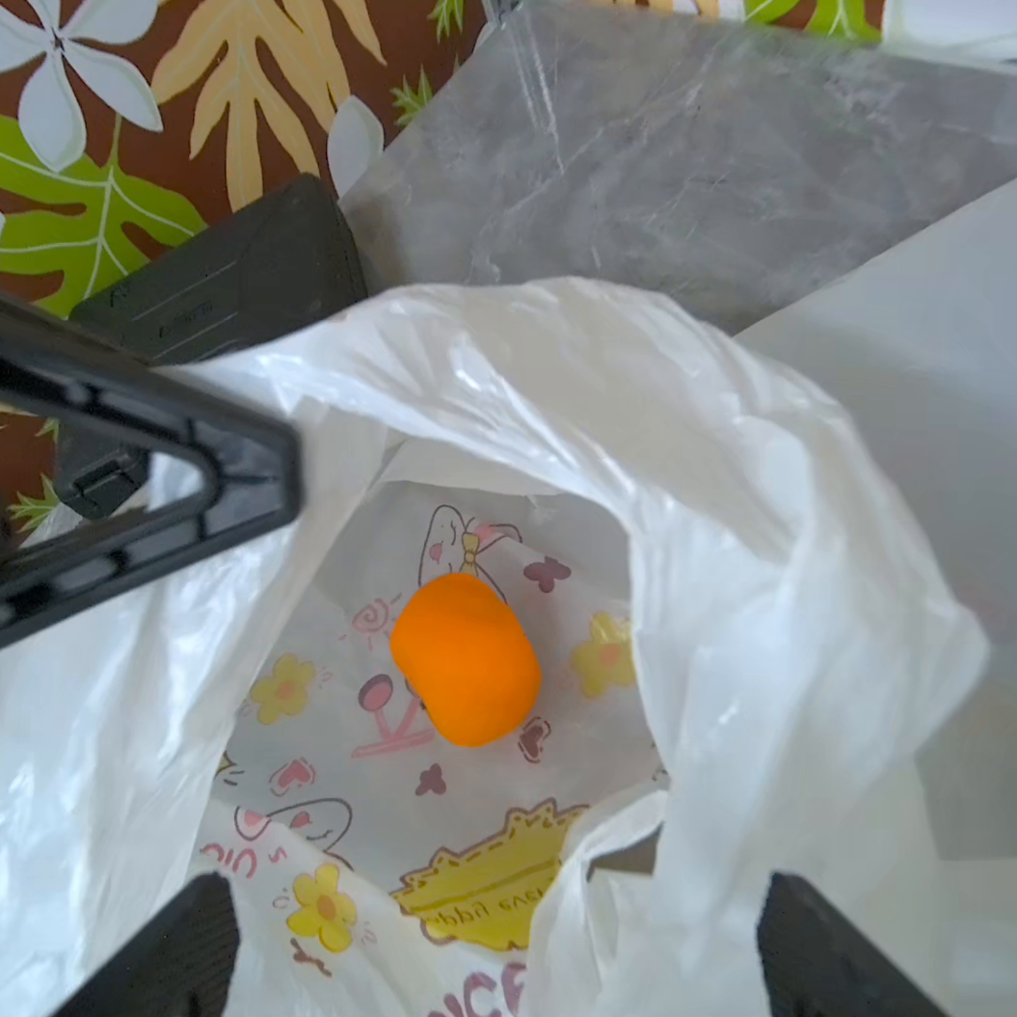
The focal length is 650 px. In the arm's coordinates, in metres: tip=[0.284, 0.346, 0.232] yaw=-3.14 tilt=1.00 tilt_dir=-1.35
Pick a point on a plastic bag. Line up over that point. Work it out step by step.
Plastic bag: at (410, 995)
Where the gripper would land: (659, 921)
Offset right in the picture: about -0.074 m
Offset up in the picture: about -0.021 m
Picture right, in the arm's axes = (cos(yaw), sin(yaw)) = (cos(-3.14), sin(-3.14)) = (-1.000, -0.002)
Picture up, in the arm's axes = (-sin(yaw), cos(yaw)) = (0.002, -1.000)
Move = offset right * picture right + offset up * picture up = -0.074 * (-1.000, -0.002) + (-0.021) * (0.002, -1.000) = (0.074, 0.021) m
Target = tip + move = (0.284, 0.346) + (0.074, 0.021) = (0.358, 0.367) m
Distance to move = sqrt(0.074^2 + 0.021^2) = 0.077 m
Lined up already (within 0.02 m)? 0.077 >= 0.02, so no
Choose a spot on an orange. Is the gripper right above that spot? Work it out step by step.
Orange: at (487, 654)
Where the gripper would land: (659, 921)
Offset right in the picture: about -0.048 m
Offset up in the picture: about 0.086 m
Picture right, in the arm's axes = (cos(yaw), sin(yaw)) = (cos(-3.14), sin(-3.14)) = (-1.000, -0.002)
Picture up, in the arm's axes = (-sin(yaw), cos(yaw)) = (0.002, -1.000)
Move = offset right * picture right + offset up * picture up = -0.048 * (-1.000, -0.002) + 0.086 * (0.002, -1.000) = (0.048, -0.086) m
Target = tip + move = (0.284, 0.346) + (0.048, -0.086) = (0.332, 0.260) m
Distance to move = sqrt(0.048^2 + (-0.086)^2) = 0.098 m
Lined up (within 0.02 m)? 0.098 >= 0.02, so no
